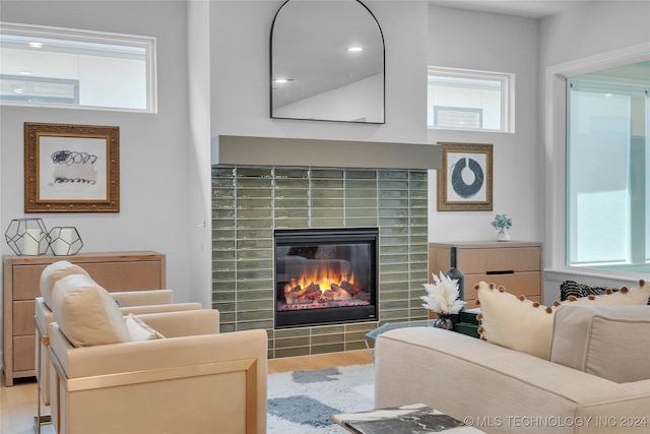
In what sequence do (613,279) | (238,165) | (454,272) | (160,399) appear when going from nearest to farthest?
(160,399)
(454,272)
(238,165)
(613,279)

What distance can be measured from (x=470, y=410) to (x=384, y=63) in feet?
11.8

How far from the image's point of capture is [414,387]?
2564mm

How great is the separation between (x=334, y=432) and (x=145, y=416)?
115 cm

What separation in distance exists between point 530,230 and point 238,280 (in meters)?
3.21

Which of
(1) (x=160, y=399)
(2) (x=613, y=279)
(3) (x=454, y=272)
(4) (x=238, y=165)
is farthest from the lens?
(2) (x=613, y=279)

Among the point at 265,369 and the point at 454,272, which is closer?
the point at 265,369

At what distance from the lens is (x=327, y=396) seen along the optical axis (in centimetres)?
390

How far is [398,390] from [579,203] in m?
4.36

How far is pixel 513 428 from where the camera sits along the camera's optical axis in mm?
2031

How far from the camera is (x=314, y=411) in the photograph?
3.63 metres

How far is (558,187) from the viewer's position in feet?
21.2

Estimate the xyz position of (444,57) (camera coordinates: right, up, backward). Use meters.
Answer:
(1.13, 1.51, -6.20)

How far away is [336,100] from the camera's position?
203 inches

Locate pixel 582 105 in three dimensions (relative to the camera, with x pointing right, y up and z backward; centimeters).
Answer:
(246, 107, -627)

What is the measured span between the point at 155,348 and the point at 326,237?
2.73 metres

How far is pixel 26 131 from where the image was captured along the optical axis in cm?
489

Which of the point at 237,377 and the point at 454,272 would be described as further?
the point at 454,272

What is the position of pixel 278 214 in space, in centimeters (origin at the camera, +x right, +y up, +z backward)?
(-35, 2, -495)

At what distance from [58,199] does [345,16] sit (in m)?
2.63

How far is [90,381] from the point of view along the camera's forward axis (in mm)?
2354

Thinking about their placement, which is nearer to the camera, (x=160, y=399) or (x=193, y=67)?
(x=160, y=399)

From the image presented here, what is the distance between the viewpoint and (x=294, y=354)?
5035mm
